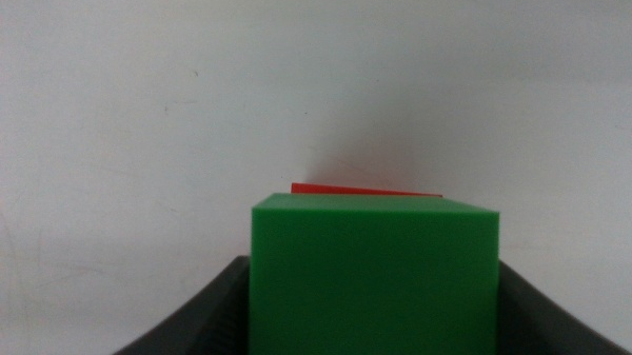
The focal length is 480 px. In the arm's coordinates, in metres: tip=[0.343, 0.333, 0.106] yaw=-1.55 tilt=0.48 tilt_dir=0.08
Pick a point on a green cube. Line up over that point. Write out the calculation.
Green cube: pixel (374, 274)
Where the gripper would land: (363, 291)
Offset right in the picture ≈ 0.002 m
Offset up in the picture ≈ 0.005 m
Picture right, in the arm's axes = (cos(yaw), sin(yaw)) = (cos(-1.55), sin(-1.55)) = (0.021, -1.000)
Picture up, in the arm's axes = (-sin(yaw), cos(yaw)) = (1.000, 0.021)
Move = offset right * picture right + offset up * picture up = 0.002 * (0.021, -1.000) + 0.005 * (1.000, 0.021) = (0.005, -0.002) m
New position = tip + move = (0.343, 0.333) + (0.005, -0.002) = (0.348, 0.331) m
Length of the move = sqrt(0.005^2 + (-0.002)^2) = 0.005 m
Lined up already (within 0.02 m)? 0.005 < 0.02, so yes
